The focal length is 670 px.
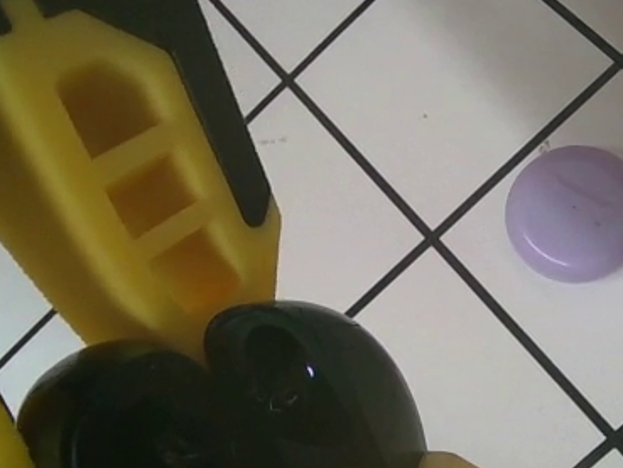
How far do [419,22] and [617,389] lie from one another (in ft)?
0.552

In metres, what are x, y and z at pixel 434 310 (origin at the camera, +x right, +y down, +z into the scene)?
(0.048, 0.029, 0.255)

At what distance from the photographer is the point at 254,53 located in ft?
1.026

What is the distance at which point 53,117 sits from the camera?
77 mm

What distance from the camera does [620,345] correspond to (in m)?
0.225

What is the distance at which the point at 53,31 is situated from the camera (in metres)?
0.076

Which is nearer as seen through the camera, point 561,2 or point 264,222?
point 264,222

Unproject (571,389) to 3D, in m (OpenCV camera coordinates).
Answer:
(0.093, 0.056, 0.229)

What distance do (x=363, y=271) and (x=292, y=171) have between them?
0.056 meters

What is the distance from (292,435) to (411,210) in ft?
0.622

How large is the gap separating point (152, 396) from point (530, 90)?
0.220 meters

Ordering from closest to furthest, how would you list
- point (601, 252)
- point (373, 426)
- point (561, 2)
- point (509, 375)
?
1. point (373, 426)
2. point (601, 252)
3. point (509, 375)
4. point (561, 2)

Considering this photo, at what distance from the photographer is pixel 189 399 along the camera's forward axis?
0.083 metres

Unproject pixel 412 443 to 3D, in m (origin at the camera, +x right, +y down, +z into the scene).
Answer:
(0.013, 0.027, 0.085)

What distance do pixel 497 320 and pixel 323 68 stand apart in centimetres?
13.4

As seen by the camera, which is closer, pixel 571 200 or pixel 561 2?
pixel 571 200

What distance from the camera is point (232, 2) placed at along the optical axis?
324 mm

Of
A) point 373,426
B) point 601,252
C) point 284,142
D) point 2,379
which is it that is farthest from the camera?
point 2,379

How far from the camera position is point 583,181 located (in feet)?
0.732

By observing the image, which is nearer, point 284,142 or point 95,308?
point 95,308

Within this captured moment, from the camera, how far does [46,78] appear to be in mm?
76

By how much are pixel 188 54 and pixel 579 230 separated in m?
0.174

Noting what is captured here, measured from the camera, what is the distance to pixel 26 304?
1.092ft
